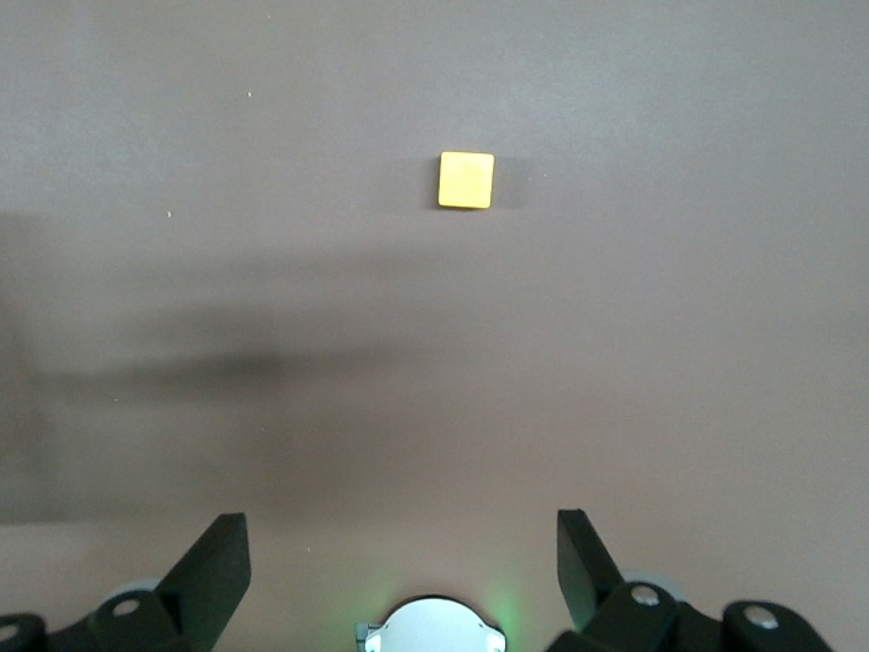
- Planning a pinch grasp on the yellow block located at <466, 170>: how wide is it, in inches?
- About 2.0 inches, judging by the image.
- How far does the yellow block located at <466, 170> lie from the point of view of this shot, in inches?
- Looks like 20.0 inches.
